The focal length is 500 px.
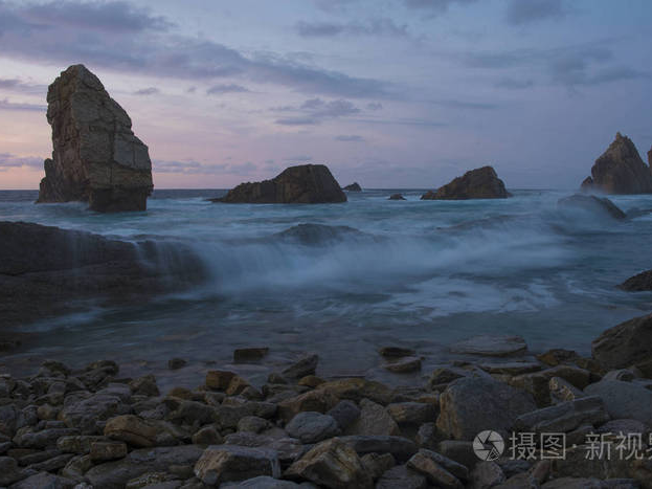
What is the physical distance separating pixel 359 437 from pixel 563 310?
17.3 ft

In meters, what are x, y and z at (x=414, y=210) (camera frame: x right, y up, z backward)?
(5.65, 2.12, -31.78)

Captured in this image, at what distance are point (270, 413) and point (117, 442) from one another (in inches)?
34.0

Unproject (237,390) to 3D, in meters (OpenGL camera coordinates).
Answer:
(-0.64, -1.05, -3.66)

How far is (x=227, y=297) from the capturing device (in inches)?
321

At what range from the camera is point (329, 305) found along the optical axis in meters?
7.54

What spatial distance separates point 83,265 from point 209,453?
638 cm

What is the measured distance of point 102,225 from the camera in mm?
18926

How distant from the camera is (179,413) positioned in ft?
9.90

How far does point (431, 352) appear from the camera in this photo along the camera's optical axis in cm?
499

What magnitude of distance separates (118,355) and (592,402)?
14.1 ft

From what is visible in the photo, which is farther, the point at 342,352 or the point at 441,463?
the point at 342,352

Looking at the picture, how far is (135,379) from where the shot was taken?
405 cm

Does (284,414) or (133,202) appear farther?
(133,202)

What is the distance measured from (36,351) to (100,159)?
2145cm

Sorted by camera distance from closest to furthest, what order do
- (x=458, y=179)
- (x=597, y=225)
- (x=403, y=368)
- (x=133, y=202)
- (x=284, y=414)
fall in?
(x=284, y=414), (x=403, y=368), (x=597, y=225), (x=133, y=202), (x=458, y=179)

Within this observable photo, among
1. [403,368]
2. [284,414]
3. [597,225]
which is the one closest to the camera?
[284,414]

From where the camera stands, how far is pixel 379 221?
25037 millimetres

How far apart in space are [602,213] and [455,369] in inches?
905

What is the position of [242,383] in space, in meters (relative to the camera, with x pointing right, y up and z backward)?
(-0.61, -1.01, -3.68)

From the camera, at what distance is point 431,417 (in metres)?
2.90

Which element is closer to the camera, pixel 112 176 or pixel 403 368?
pixel 403 368

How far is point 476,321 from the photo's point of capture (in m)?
6.29
